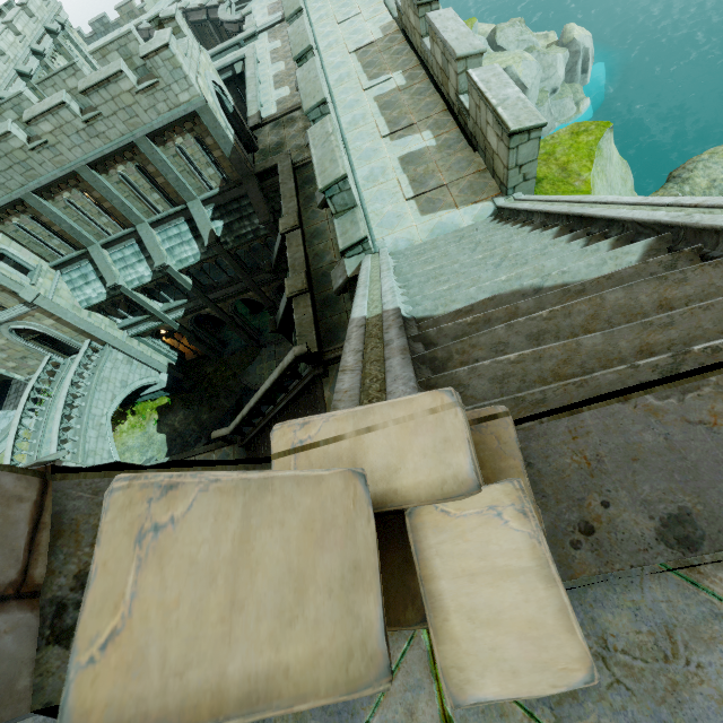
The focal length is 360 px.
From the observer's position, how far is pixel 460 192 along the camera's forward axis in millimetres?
7672

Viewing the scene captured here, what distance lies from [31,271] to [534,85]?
40.6 metres

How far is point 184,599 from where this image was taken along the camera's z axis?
80 centimetres

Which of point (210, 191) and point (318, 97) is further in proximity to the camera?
point (210, 191)

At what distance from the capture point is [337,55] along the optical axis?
40.0 feet

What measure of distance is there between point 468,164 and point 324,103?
12.2 ft

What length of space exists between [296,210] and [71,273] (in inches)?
589

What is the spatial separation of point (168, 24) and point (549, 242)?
63.7ft

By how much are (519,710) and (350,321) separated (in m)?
3.01

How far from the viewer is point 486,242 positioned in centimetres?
523

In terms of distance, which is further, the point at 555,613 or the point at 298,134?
the point at 298,134

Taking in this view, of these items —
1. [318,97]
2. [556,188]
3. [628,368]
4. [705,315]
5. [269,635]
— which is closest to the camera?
[269,635]

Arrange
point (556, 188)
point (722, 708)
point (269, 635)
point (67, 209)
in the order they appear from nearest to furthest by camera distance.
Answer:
point (269, 635) → point (722, 708) → point (556, 188) → point (67, 209)

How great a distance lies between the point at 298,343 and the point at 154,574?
463 inches

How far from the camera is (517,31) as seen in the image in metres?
32.8

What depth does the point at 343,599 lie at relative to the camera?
890 millimetres

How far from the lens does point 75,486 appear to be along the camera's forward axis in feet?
3.66

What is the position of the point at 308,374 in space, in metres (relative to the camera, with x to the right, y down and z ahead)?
(-1.86, 0.46, 12.79)

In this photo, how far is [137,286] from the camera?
21078mm

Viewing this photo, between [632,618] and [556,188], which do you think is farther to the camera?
[556,188]

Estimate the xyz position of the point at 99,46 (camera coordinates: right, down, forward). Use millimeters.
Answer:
(-11275, -13565, 15586)

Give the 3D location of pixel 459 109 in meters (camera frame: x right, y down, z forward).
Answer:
(2.27, -5.85, 8.38)

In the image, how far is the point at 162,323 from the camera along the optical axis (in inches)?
944
